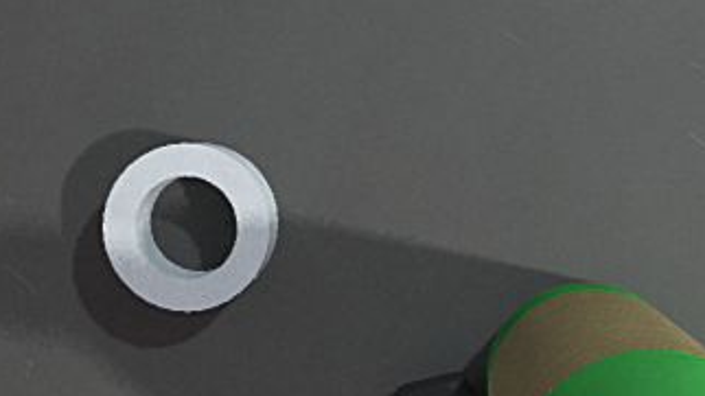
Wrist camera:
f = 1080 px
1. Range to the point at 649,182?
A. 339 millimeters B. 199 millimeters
A
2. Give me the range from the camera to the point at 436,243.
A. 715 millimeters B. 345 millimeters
B
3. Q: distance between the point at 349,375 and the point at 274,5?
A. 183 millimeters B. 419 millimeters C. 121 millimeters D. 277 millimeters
C
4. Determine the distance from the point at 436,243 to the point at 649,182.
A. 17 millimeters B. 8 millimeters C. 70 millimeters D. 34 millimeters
C
